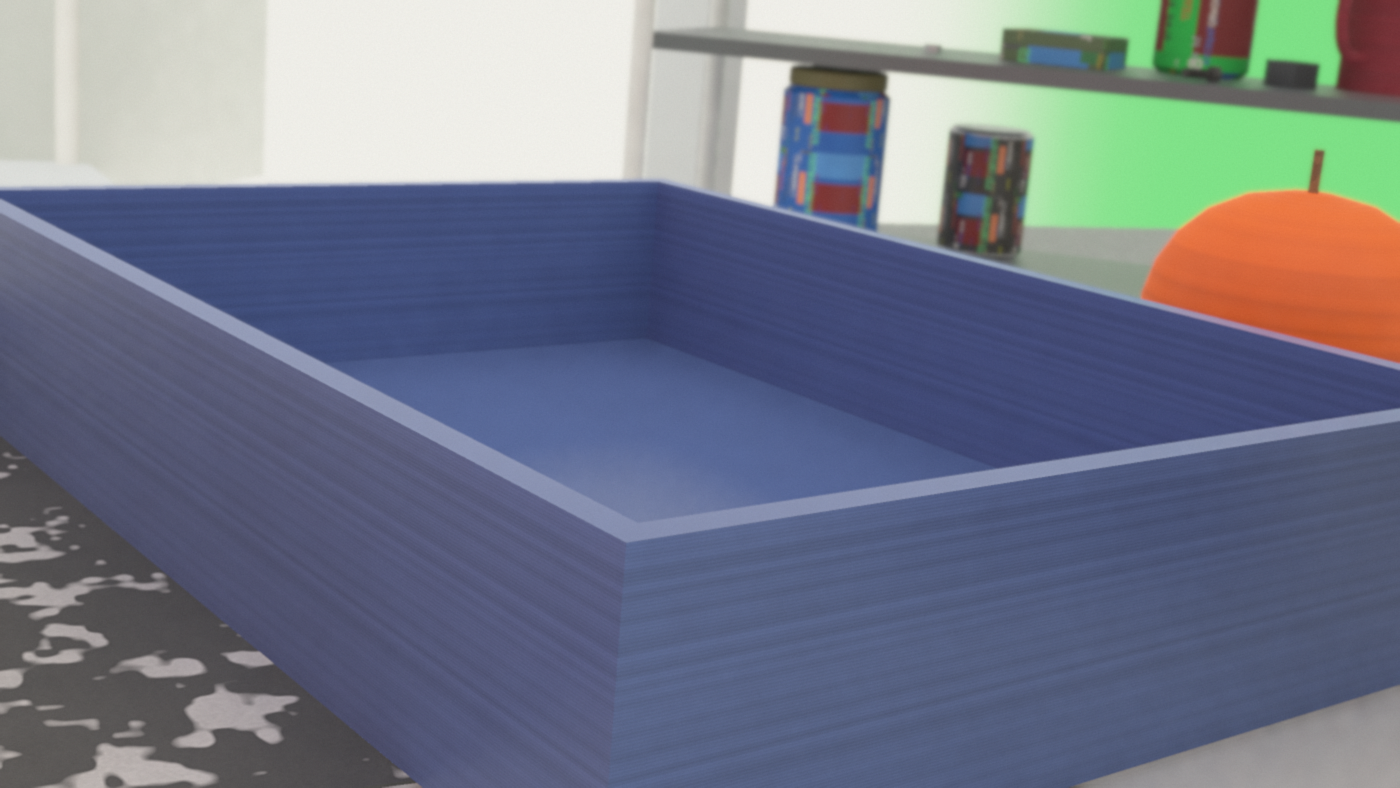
Measured from the camera, point (60, 290) is 344 millimeters away.
Measured from the camera, point (578, 512) is 208 millimeters away.
Measured from the camera, point (816, 209) is 1494 millimeters away.
Measured from the camera, point (623, 750) is 206 millimeters away.
